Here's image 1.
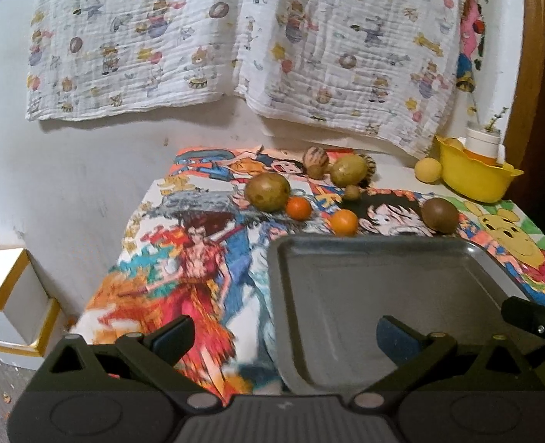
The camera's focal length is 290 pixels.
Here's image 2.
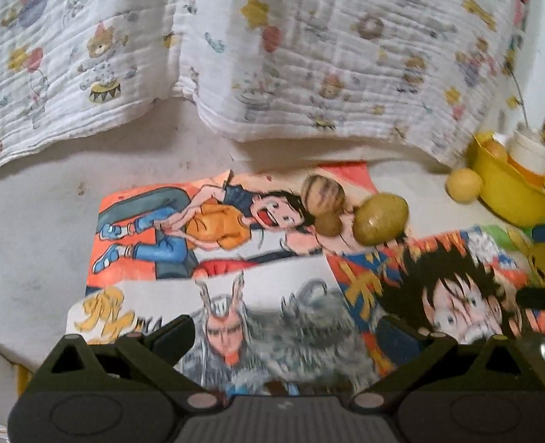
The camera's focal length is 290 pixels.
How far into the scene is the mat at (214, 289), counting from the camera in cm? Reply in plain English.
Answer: Somewhere near 24.8 cm.
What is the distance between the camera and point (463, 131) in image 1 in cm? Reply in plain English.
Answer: Around 58.9 cm.
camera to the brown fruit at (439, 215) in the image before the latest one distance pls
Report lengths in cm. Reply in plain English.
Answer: Looks like 36.8 cm.
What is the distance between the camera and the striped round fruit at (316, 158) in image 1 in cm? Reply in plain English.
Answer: It's about 51.3 cm away.
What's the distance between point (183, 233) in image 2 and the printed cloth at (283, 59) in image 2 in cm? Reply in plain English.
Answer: It comes to 20.6 cm.
